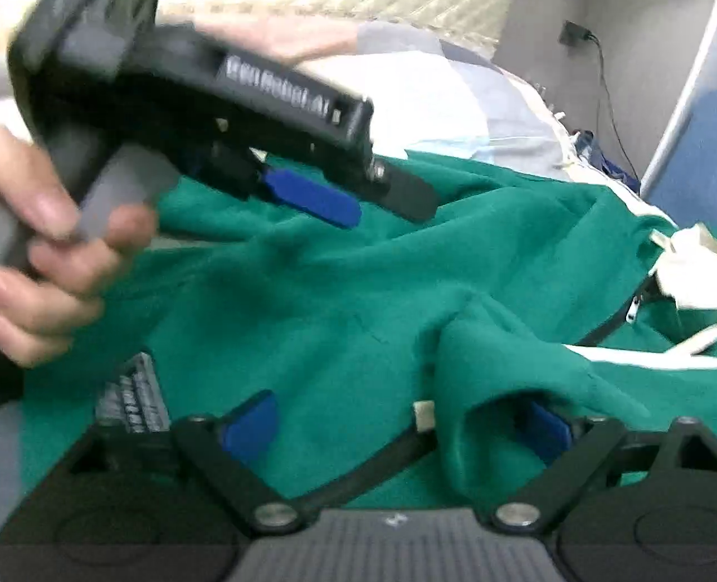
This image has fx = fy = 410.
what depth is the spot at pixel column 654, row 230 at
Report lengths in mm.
That's 404 mm.
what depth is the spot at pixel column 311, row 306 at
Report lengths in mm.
That's 256 mm.
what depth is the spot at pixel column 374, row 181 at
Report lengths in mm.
That's 147 mm.
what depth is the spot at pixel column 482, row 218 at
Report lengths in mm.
That's 324 mm.
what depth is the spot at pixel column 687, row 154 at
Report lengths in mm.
That's 932 mm.
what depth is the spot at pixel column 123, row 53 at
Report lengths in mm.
That's 88 mm.
